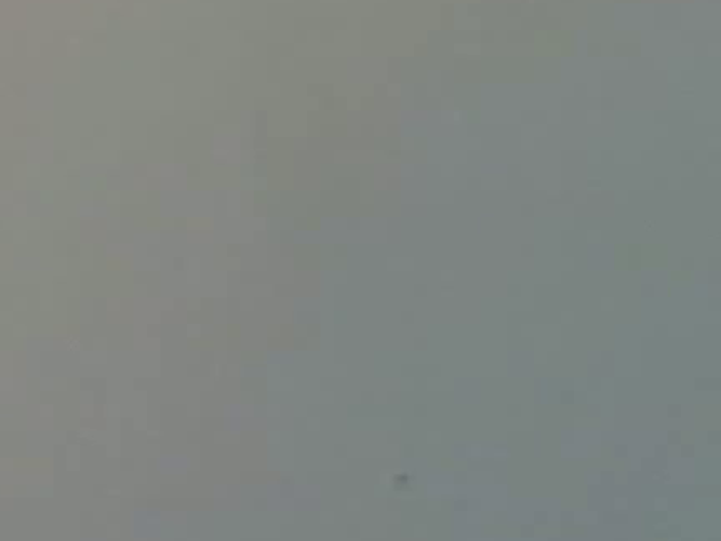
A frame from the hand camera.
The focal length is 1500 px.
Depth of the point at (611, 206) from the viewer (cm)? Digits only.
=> 32
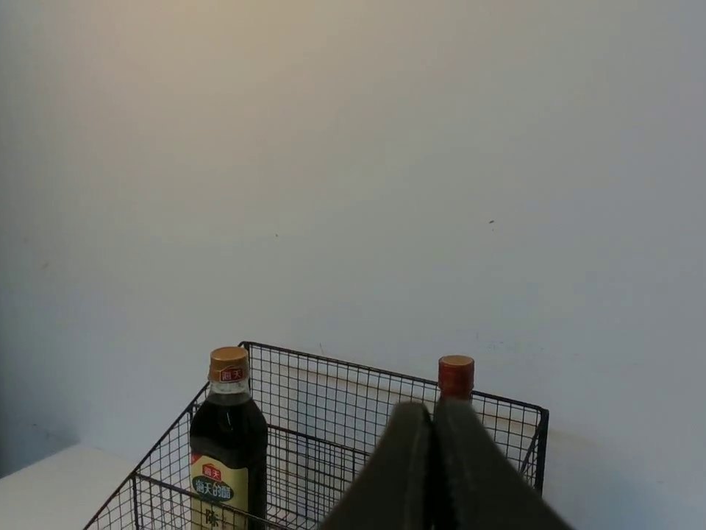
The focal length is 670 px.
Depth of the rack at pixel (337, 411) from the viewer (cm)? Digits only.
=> 78
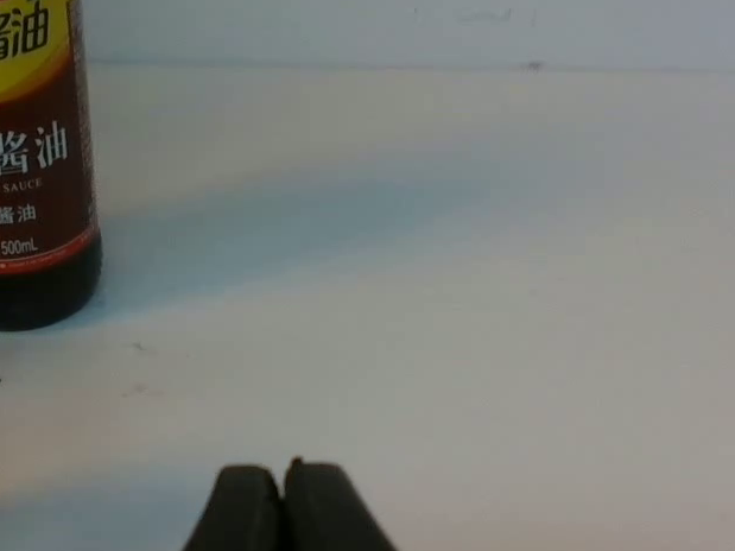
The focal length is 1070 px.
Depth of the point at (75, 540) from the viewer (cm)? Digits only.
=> 31
